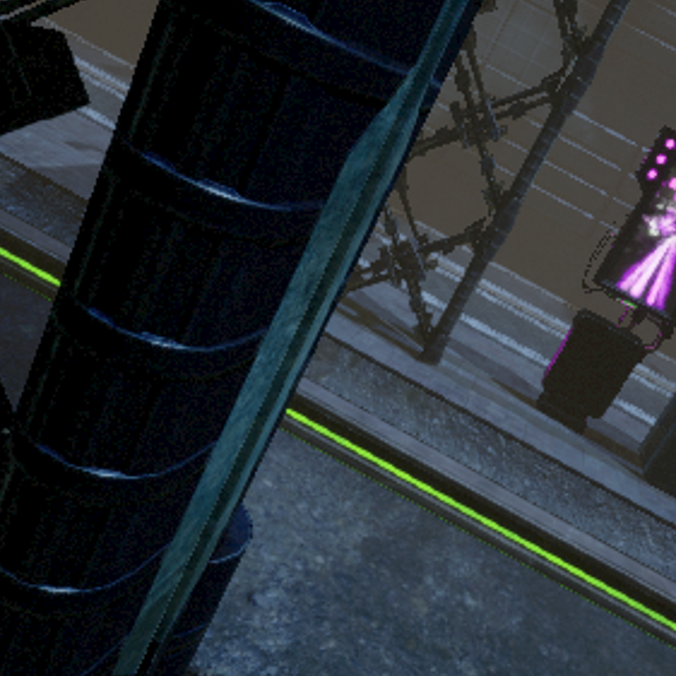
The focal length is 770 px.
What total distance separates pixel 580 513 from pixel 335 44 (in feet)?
45.2

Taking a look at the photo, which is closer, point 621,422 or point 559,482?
point 559,482

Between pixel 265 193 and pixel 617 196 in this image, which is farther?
pixel 617 196

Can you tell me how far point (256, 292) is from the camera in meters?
1.25

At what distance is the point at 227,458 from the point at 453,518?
37.2 feet

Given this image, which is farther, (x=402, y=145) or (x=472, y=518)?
(x=472, y=518)

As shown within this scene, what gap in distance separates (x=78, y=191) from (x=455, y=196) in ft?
50.9

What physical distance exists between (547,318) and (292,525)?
49.6 ft

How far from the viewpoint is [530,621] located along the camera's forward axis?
35.9ft

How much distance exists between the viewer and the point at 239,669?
818cm

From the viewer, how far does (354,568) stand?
34.2ft

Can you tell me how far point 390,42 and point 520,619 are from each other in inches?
435

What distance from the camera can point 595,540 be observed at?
12.4 metres

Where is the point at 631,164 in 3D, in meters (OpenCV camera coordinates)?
(10.19, -5.98, 25.51)

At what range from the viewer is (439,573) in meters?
11.1

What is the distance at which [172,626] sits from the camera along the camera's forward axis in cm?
208

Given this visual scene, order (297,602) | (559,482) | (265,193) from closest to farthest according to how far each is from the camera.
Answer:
1. (265,193)
2. (297,602)
3. (559,482)

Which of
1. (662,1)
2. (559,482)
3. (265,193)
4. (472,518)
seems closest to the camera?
(265,193)

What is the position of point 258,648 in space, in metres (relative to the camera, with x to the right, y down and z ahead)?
(-0.81, 3.38, 8.54)

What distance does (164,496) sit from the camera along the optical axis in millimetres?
1397

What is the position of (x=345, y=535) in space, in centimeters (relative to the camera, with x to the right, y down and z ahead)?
(16, 281, 1103)

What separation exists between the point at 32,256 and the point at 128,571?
13.4 m

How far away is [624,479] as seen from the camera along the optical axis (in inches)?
564
